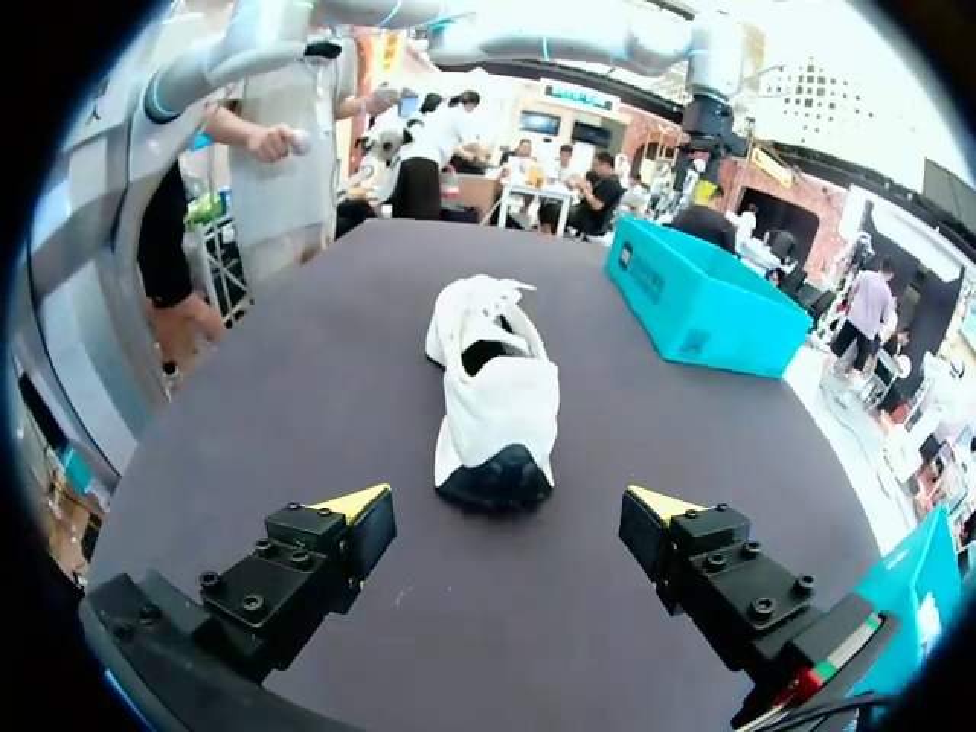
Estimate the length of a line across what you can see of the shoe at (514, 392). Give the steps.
True size ≈ 6.9 cm
Edges: (446, 397), (558, 389)
Size in the image = √((558 − 446)² + (397 − 389)²) = 112 px
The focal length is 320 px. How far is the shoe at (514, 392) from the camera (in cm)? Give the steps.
Depth = focal length × true size ÷ size in the image = 320 × 6.9 ÷ 112 = 19.7 cm
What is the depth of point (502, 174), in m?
2.39
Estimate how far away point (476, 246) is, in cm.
69.9
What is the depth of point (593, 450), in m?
0.29
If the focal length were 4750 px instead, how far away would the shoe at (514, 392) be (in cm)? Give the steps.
Depth = focal length × true size ÷ size in the image = 4750 × 6.9 ÷ 112 = 292.6 cm
